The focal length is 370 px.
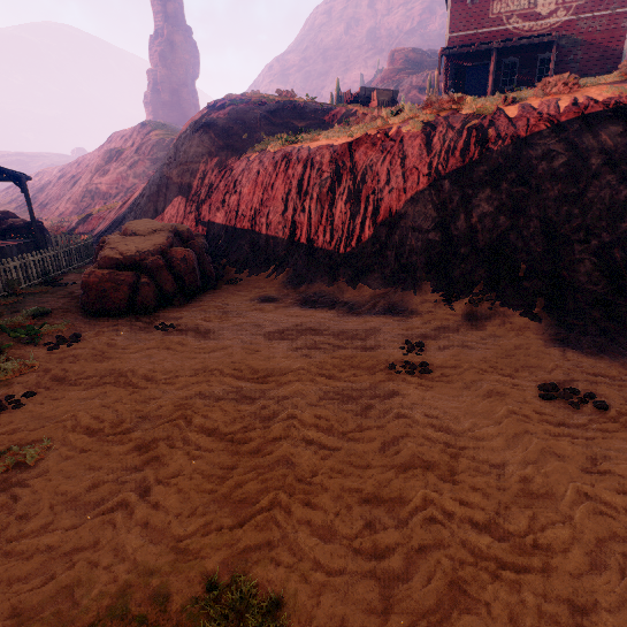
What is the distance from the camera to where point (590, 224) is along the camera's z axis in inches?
323

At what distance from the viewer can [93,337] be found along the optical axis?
7799 millimetres

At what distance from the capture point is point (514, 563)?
8.82ft

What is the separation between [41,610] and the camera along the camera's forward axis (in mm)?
2630

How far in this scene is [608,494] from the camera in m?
3.11

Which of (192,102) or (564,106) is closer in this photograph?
(564,106)

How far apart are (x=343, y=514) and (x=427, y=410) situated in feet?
6.53

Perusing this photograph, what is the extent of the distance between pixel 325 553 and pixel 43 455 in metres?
3.33

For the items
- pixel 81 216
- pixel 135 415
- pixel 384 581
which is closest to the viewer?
pixel 384 581

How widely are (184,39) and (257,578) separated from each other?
93.0 m

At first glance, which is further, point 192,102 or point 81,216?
point 192,102

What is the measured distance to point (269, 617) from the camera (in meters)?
2.42

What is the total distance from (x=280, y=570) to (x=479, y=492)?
6.24ft

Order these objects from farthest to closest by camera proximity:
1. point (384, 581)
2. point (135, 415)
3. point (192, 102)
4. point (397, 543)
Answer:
point (192, 102), point (135, 415), point (397, 543), point (384, 581)

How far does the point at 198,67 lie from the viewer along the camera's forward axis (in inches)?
3067

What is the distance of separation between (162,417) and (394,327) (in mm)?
4842

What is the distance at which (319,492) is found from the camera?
3.46 m

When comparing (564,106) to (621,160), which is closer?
(621,160)

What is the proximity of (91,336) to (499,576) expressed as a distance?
802cm

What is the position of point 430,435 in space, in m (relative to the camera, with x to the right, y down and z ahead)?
(1.37, 1.42, 4.18)

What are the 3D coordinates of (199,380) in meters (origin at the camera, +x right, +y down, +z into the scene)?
(-1.73, 1.03, 5.76)

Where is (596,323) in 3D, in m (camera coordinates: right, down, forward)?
(5.66, 0.21, 7.01)

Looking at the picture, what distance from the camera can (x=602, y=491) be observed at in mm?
3155
